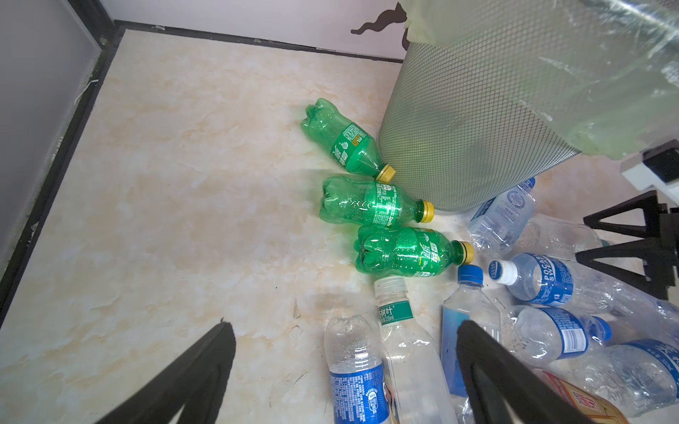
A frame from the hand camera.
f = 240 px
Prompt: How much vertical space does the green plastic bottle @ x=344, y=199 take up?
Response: 59 mm

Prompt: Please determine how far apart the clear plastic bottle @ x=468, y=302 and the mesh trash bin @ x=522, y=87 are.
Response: 231 mm

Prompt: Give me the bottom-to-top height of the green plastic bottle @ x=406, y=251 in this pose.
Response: 59 mm

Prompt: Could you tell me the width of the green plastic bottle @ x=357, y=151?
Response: 56 mm

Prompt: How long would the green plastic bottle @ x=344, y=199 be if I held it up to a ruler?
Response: 162 mm

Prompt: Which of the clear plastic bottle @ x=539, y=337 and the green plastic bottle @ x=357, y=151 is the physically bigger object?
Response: The green plastic bottle

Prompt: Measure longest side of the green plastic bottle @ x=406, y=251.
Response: 163 mm

